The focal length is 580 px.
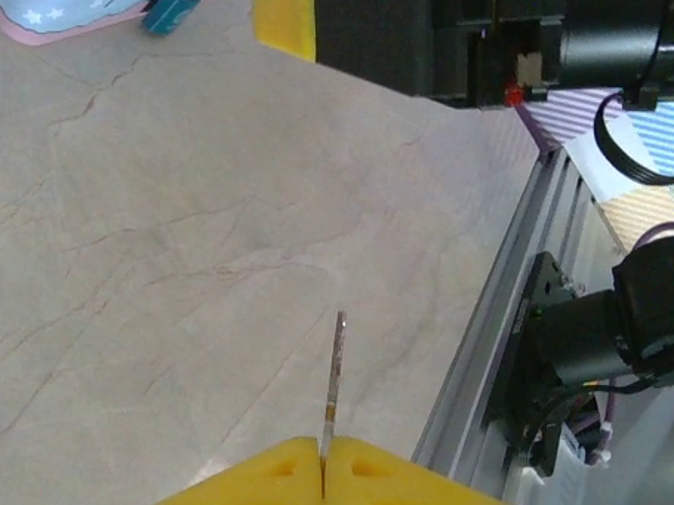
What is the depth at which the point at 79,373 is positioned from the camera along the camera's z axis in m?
0.203

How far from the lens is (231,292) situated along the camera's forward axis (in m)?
0.265

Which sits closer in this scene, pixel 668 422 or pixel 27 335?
pixel 27 335

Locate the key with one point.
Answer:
(334,376)

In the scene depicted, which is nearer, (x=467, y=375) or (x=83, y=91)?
(x=83, y=91)

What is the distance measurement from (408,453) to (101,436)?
0.172m

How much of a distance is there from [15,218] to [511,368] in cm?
32.9

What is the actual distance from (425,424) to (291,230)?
0.137 meters

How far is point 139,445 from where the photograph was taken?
211 mm

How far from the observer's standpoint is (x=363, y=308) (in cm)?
32.9

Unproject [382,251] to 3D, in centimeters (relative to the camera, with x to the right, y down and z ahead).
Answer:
(2.8, -0.1, 36.1)

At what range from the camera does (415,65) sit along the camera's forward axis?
0.170 metres

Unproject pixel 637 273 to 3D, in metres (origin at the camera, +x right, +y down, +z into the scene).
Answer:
(0.196, 0.014, 0.383)

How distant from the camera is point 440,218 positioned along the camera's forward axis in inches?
16.78

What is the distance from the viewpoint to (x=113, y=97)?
0.831ft

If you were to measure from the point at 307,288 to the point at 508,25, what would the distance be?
0.550 ft

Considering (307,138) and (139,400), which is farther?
(307,138)

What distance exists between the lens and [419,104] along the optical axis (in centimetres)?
46.6
